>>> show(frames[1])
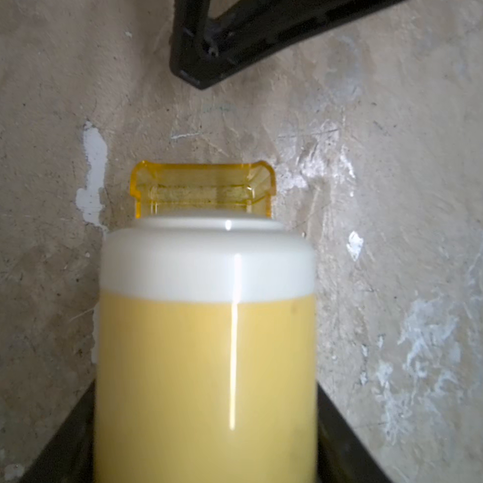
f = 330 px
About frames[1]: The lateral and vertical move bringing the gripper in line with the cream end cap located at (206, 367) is 0 mm left and 34 mm up.
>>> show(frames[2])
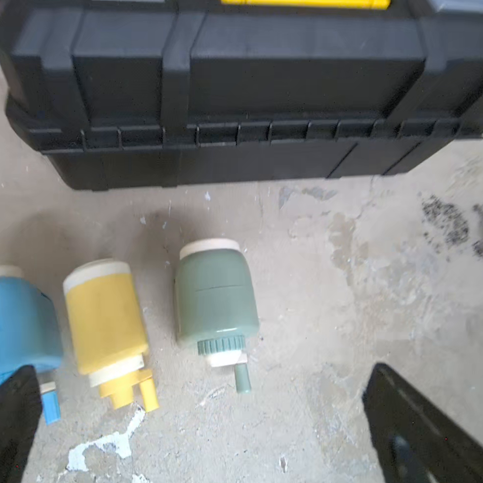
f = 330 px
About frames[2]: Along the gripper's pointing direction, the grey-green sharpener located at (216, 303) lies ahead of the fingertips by 108 mm.
